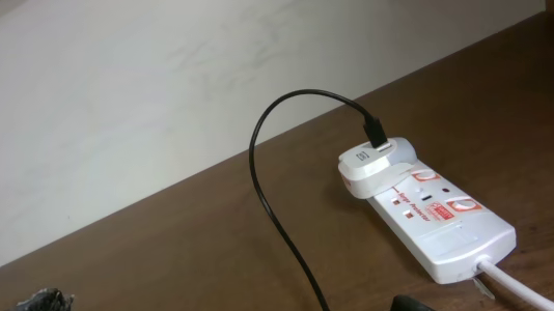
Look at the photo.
If I poke the white power strip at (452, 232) on its right side, will it slide toward the centre of the photo?
(A) no
(B) yes
B

Which side of the image centre has room free of the white power strip, left or right?
(A) right
(B) left
B

Would a small pan to the left move the white plug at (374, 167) closer to the edge of the picture?
(A) no
(B) yes
B

